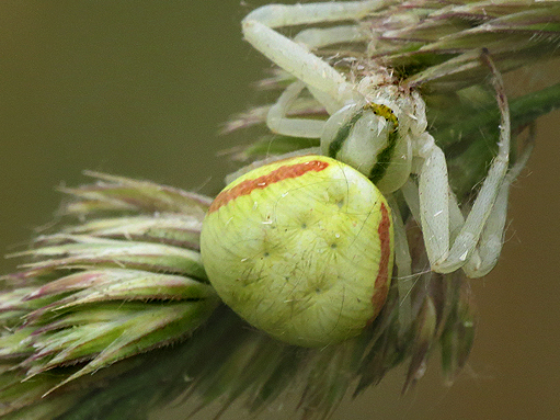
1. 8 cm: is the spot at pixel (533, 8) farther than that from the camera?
no
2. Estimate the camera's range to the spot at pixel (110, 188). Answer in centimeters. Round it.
about 4 cm
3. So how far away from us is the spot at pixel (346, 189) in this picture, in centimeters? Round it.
about 4 cm
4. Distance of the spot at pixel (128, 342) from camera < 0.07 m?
yes
